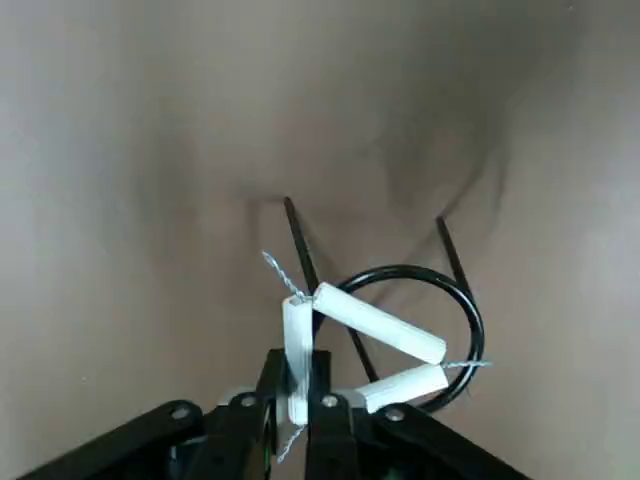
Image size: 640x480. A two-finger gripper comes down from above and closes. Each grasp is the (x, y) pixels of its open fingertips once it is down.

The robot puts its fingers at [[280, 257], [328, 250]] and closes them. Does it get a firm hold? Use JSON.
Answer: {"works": true}

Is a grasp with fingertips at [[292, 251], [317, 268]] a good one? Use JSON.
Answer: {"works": false, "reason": "slips"}

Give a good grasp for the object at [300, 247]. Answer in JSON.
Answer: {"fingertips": [[281, 253], [320, 240]]}

